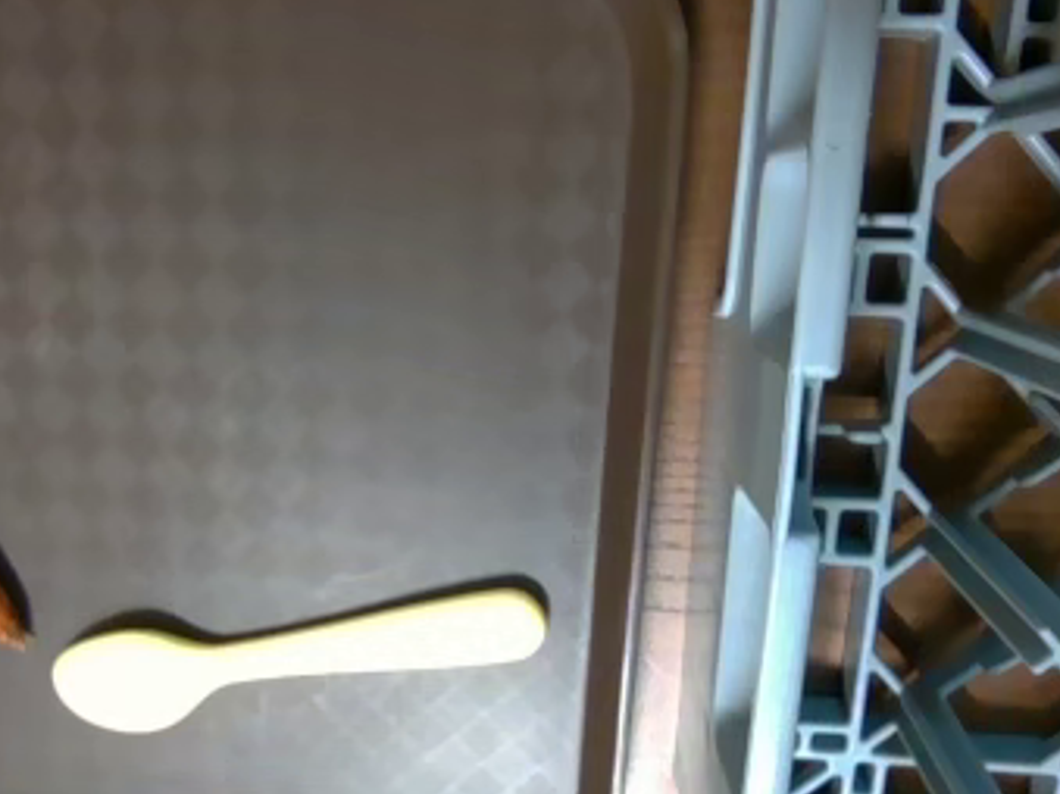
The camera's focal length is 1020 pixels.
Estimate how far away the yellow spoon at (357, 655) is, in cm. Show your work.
Physical size ≈ 15.8 cm
Endpoints: (58, 689), (542, 635)
Size in the image = sqrt((542 - 58)^2 + (689 - 635)^2) = 487 px
Distance = focal length * physical size / size in the image = 1020 * 15.8 / 487 = 33.1 cm
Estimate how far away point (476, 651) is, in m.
0.307
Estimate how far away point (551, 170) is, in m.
0.267
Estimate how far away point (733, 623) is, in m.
0.232
